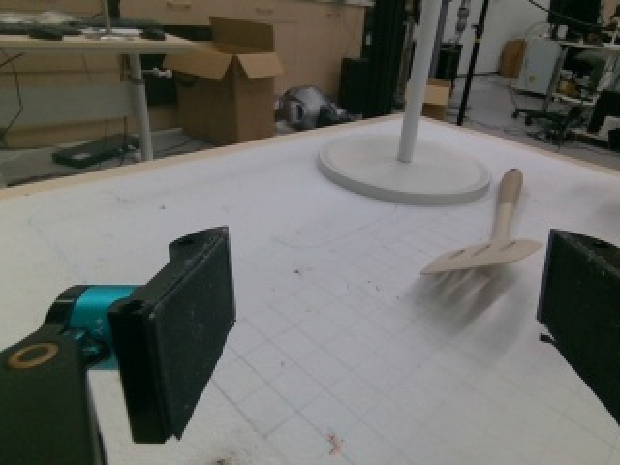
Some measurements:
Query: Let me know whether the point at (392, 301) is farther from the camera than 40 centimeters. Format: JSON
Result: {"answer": false}
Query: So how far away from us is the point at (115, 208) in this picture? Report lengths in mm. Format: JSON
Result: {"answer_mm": 385}
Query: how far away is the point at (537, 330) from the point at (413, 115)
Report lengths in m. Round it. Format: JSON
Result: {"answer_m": 0.29}
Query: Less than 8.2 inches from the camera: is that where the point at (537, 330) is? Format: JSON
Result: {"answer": false}
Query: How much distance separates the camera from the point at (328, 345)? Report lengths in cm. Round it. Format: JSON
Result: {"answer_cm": 25}
